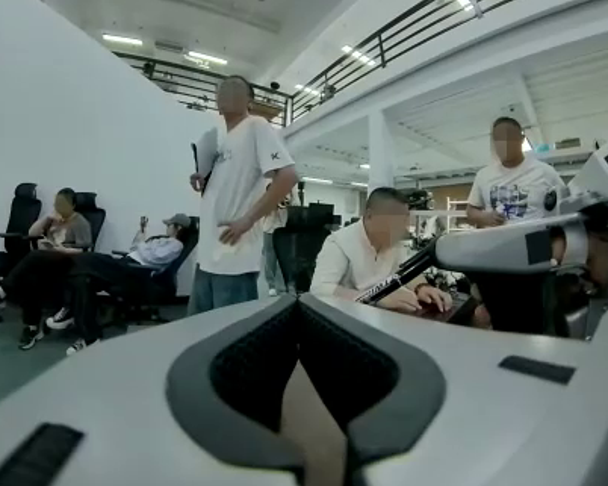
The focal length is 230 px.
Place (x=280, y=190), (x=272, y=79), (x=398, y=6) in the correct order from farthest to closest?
(x=272, y=79)
(x=398, y=6)
(x=280, y=190)

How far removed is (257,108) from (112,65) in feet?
8.716

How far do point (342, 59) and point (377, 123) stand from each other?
1774 millimetres

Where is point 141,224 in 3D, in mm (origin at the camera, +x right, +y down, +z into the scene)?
(-1495, -103, 1850)

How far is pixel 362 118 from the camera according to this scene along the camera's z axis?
2.673m

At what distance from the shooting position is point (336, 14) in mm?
2941

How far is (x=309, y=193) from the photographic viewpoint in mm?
6133

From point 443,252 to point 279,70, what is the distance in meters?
6.307

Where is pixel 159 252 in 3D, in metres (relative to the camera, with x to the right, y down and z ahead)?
(-1.196, 0.122, 1.746)

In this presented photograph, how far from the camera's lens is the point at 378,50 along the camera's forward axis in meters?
2.698

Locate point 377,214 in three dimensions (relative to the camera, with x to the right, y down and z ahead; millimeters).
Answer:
(315, -116, 956)

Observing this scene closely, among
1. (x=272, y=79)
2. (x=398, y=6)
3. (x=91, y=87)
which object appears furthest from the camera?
(x=272, y=79)

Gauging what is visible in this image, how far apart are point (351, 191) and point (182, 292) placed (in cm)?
577.5

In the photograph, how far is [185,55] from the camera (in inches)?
174.76

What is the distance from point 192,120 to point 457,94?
3125 millimetres

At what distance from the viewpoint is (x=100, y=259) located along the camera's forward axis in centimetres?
134.0

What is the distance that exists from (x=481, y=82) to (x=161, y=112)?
11.125ft

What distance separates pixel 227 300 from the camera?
1093 millimetres

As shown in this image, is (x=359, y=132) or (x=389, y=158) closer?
(x=389, y=158)

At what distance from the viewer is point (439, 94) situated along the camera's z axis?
1.931 m

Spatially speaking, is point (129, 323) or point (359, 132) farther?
point (359, 132)

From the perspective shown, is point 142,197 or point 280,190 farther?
point 142,197

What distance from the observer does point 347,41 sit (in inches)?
162.62
